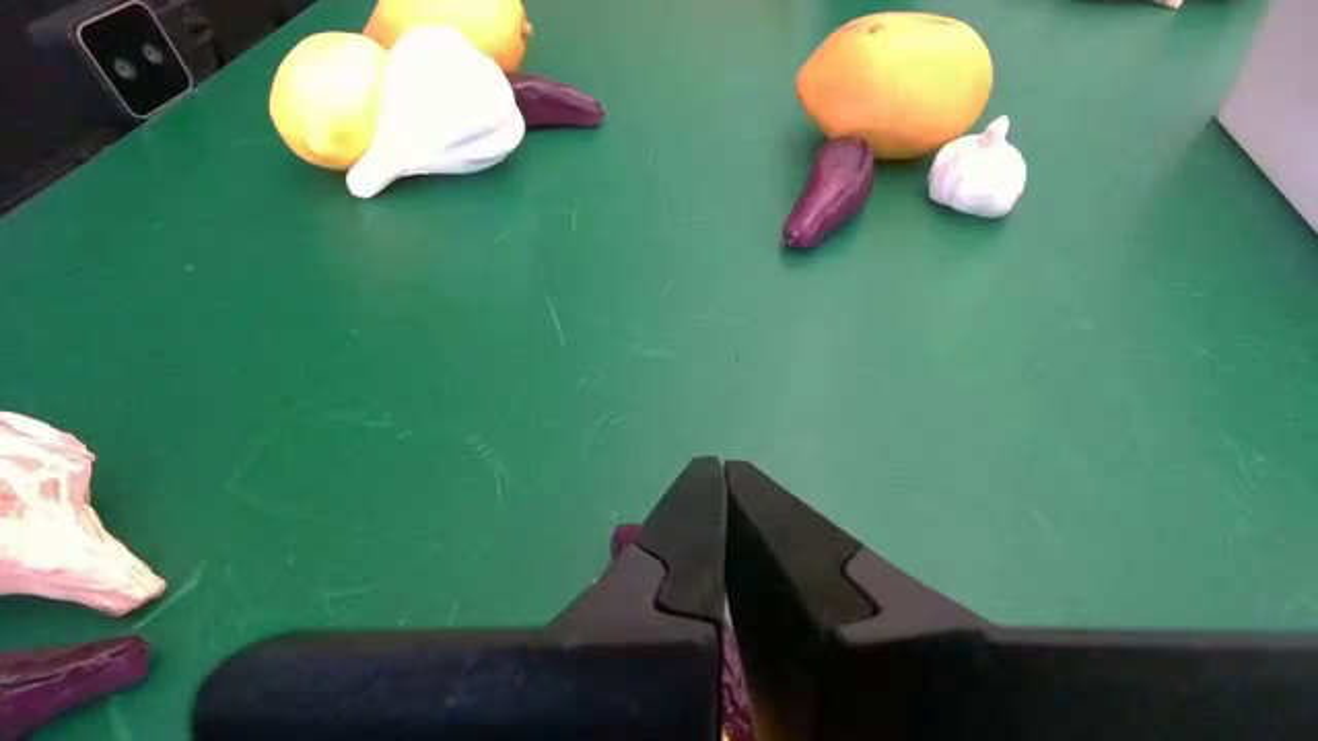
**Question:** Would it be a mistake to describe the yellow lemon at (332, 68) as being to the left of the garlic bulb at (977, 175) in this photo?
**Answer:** no

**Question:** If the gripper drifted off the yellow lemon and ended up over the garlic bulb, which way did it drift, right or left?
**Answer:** right

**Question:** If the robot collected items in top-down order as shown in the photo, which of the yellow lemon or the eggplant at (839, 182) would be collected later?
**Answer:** the eggplant

